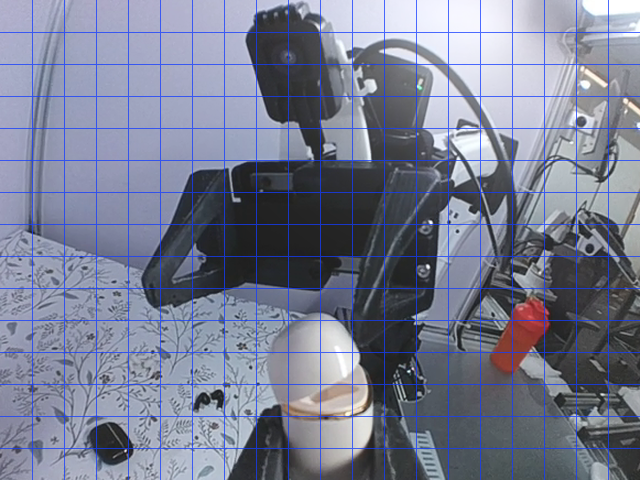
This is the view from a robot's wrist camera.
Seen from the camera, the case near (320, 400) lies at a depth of 0.074m.
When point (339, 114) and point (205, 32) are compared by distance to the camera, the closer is point (339, 114).
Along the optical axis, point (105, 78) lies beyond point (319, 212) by 0.414m.
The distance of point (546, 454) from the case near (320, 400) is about 0.701m.
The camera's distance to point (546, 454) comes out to 0.519m.
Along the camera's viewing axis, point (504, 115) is 0.658m out.
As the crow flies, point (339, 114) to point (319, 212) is 0.052m.
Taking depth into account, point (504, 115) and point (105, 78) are 0.790m apart.
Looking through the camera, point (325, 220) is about 0.192m away.
